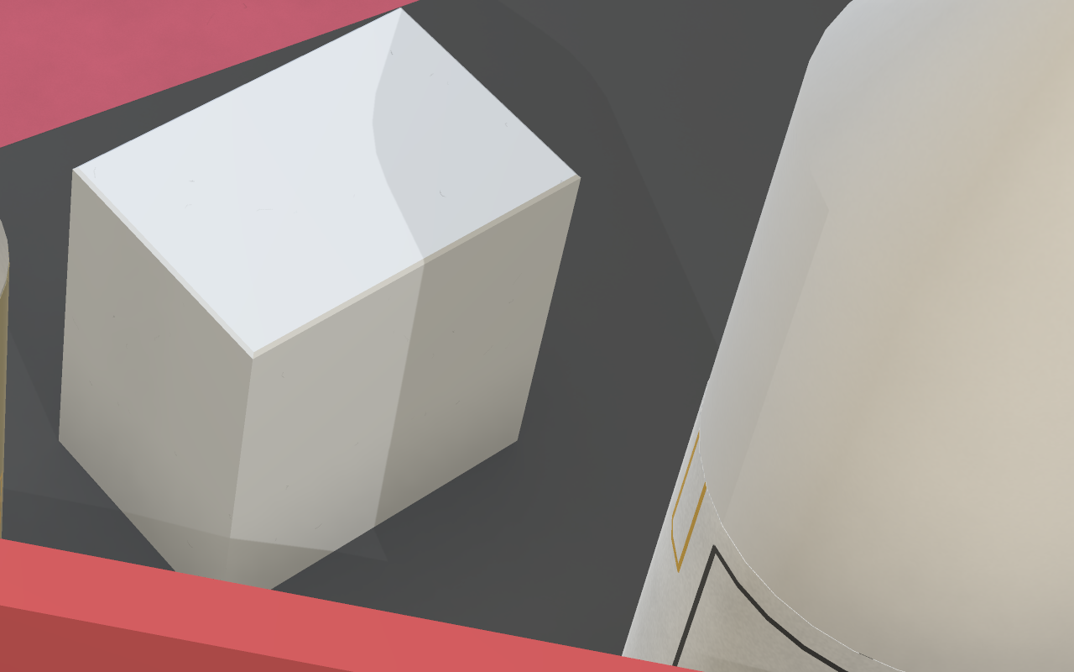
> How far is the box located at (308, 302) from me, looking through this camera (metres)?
0.591 meters
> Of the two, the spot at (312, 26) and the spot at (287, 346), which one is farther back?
The spot at (312, 26)
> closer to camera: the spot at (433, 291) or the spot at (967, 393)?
The spot at (967, 393)
